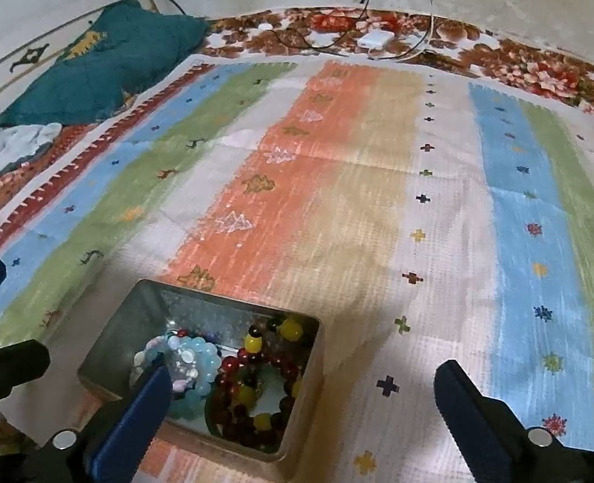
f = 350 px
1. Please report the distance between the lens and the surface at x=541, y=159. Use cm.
Roughly 43.2 cm from the viewpoint.
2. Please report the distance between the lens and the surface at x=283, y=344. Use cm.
Roughly 22.1 cm from the viewpoint.
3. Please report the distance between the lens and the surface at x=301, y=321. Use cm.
Roughly 21.0 cm from the viewpoint.
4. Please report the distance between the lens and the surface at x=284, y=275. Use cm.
Roughly 31.4 cm from the viewpoint.
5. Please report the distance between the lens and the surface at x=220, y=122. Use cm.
Roughly 54.9 cm from the viewpoint.
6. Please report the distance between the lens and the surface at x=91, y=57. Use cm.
Roughly 71.2 cm from the viewpoint.
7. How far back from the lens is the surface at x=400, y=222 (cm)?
It's 35.1 cm away.
